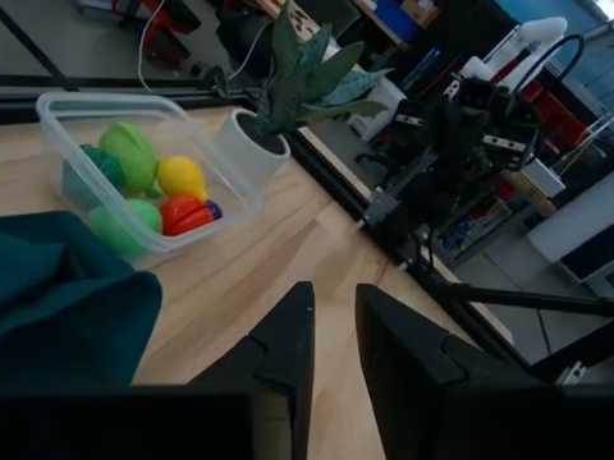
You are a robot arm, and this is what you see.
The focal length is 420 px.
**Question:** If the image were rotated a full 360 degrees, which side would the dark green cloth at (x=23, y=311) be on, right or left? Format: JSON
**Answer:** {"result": "left"}

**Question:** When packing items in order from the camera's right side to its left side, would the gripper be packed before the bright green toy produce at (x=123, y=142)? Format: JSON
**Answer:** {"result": "yes"}

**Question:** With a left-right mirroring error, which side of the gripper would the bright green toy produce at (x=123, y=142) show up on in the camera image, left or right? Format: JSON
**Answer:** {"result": "right"}

